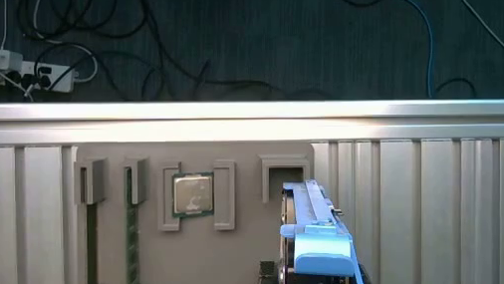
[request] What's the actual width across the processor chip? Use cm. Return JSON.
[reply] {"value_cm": 3}
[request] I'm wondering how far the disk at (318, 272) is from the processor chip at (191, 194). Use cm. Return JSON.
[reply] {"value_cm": 24}
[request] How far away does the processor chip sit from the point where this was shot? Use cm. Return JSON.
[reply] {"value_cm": 34}
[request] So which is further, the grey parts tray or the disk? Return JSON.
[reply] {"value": "grey parts tray"}
